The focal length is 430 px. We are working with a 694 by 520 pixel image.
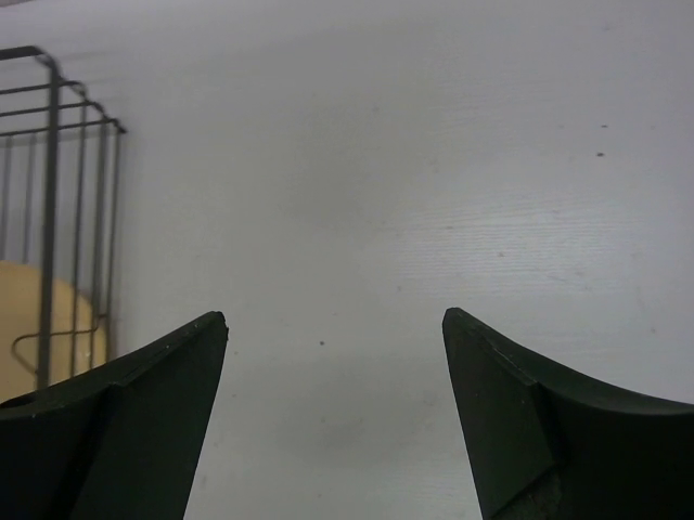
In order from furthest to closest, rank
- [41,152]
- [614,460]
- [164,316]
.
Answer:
[41,152], [164,316], [614,460]

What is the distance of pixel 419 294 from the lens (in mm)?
357

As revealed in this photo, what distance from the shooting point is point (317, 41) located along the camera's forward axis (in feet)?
1.309

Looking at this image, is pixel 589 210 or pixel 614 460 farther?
pixel 589 210

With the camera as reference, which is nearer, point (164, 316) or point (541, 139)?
point (541, 139)

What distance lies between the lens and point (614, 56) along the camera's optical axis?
0.344m

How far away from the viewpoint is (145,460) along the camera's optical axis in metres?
0.091

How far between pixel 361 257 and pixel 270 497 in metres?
0.220

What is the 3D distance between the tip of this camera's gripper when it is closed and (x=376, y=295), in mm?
217

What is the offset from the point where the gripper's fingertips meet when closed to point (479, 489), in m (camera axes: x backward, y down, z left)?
(0.037, 0.040, -0.040)

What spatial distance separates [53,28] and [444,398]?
1.821ft

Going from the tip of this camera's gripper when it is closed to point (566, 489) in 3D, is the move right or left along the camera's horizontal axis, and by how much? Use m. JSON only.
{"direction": "right", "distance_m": 0.039}

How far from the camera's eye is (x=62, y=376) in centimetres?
35.5

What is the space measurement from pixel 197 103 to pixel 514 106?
0.966 feet

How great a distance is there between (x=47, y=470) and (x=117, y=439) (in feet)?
0.061

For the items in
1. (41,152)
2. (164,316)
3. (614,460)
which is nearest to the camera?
(614,460)

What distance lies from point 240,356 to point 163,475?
0.952 ft

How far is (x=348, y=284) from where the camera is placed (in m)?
0.370

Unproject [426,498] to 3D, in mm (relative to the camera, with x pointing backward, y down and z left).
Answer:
(-339, 188, -62)

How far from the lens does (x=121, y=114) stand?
0.434 meters

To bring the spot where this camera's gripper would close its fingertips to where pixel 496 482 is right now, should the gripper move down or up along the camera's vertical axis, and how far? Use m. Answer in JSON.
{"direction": "down", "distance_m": 0.032}

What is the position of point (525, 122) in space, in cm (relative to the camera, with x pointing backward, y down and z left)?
(-35.3, -11.6, -14.6)

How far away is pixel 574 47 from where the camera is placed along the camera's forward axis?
0.351m

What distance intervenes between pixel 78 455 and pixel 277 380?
313mm

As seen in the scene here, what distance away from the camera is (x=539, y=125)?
1.150ft

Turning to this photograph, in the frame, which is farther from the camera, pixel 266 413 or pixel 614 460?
pixel 266 413

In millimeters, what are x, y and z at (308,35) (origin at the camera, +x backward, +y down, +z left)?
(-401, -215, 38)
